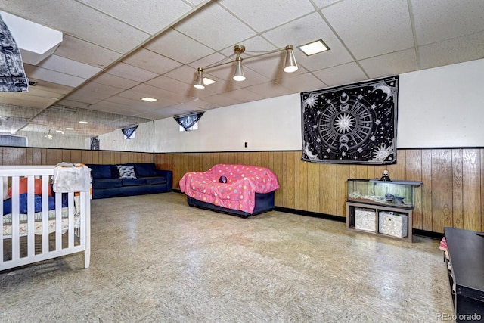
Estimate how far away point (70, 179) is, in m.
2.092
